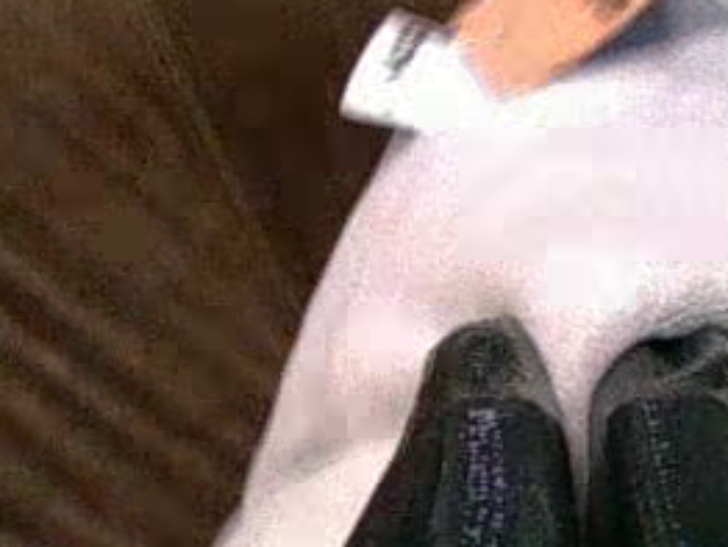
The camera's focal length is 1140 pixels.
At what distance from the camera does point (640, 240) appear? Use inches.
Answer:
4.3 in
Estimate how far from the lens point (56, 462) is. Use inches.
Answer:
20.1 in
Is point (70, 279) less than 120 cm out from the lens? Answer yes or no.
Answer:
Yes
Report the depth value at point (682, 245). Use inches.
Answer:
4.2 in
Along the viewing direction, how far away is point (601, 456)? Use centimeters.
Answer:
7.9 cm
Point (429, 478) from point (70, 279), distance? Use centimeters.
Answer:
44.9 cm
